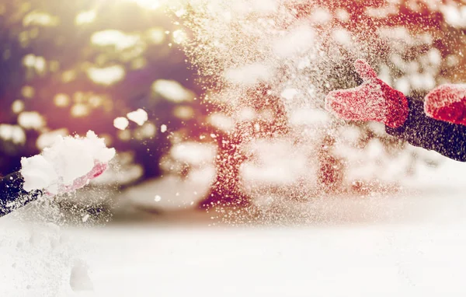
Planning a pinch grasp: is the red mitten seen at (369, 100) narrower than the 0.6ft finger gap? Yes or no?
Yes.

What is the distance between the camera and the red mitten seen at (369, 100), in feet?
Approximately 5.0ft.

